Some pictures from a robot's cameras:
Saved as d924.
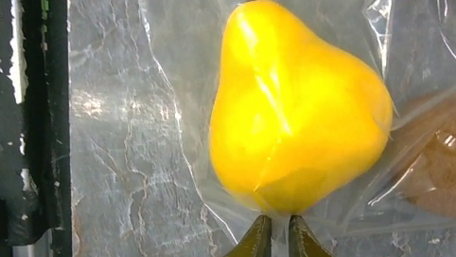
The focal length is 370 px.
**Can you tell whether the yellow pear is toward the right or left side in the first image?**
Right.

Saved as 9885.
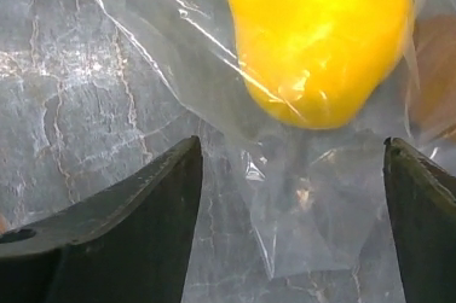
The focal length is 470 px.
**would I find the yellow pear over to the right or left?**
Right.

